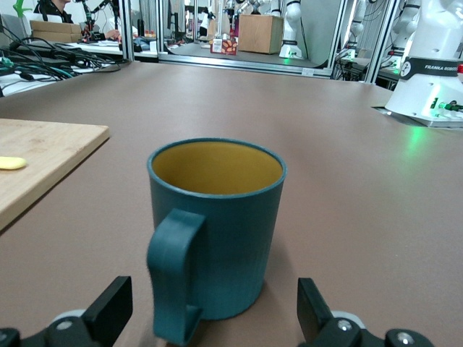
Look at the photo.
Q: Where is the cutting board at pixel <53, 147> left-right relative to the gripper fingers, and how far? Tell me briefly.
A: Probably 21.9 centimeters to the left.
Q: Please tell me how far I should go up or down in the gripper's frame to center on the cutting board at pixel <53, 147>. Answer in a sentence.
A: For the arm to point straight at the cutting board at pixel <53, 147>, its up/down shift in gripper coordinates is 8.2 centimeters up.
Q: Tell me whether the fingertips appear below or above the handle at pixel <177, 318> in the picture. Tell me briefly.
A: In the picture, the fingertips are above the handle at pixel <177, 318>.
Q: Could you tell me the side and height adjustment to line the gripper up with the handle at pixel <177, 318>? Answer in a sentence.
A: Translate 1.6 centimeters to the left and 0.3 centimeters down.
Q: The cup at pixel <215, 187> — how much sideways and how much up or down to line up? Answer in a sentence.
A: Adjust 0.3 centimeters to the left and 5.1 centimeters up.
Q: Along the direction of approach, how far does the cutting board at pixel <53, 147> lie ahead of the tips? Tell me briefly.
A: Around 19.7 centimeters forward.
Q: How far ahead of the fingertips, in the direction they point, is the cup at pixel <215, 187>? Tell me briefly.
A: Estimated 4.4 centimeters.
